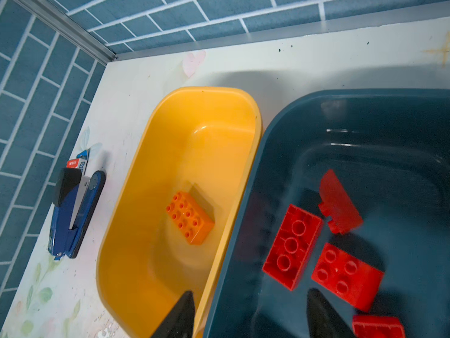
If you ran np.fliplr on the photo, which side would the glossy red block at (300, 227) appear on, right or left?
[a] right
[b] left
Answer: [b]
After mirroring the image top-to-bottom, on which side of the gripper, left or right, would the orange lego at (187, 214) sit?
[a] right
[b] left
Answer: [b]
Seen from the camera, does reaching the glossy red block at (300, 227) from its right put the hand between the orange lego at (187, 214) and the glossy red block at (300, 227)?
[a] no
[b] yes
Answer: [a]
